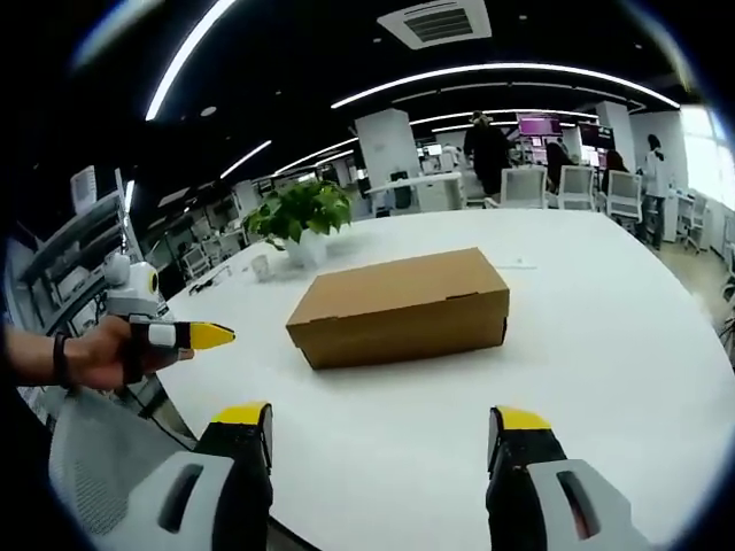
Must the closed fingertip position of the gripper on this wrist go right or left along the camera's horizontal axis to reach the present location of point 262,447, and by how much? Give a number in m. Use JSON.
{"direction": "left", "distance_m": 0.058}

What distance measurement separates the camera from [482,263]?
333mm

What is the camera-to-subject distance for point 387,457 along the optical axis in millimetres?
212

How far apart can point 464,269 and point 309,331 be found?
0.232 metres

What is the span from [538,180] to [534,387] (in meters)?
2.099

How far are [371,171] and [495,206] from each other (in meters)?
4.166

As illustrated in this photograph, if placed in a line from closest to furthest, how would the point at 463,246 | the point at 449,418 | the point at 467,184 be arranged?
the point at 449,418 < the point at 463,246 < the point at 467,184

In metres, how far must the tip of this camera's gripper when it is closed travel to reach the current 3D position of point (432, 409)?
0.154

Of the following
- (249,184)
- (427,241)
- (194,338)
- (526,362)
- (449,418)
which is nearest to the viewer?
(194,338)

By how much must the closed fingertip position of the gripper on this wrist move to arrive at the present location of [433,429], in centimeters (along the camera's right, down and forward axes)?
(4.8, 8.9, 10.1)

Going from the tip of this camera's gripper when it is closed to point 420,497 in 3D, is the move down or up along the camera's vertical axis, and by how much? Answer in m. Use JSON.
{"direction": "down", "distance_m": 0.130}

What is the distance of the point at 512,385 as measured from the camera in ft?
0.804

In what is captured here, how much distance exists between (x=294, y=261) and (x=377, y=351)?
0.637 m

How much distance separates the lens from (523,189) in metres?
1.674

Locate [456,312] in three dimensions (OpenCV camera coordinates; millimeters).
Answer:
(94, 21, 283)

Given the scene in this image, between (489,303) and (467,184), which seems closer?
(489,303)

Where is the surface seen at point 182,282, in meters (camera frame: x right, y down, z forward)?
(-2.224, -0.144, 2.094)

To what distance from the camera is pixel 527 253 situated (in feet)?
1.708

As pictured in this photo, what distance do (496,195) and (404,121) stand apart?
3954 millimetres

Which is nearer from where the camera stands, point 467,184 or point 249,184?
point 467,184

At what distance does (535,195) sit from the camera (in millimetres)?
1679

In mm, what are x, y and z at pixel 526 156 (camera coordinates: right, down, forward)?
(2046, -1924, 2504)

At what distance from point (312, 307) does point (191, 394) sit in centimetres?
33.9

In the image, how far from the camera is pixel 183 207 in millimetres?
4246

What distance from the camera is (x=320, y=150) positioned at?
16.733ft

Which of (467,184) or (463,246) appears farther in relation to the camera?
(467,184)

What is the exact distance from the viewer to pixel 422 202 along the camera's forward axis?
10.179 ft
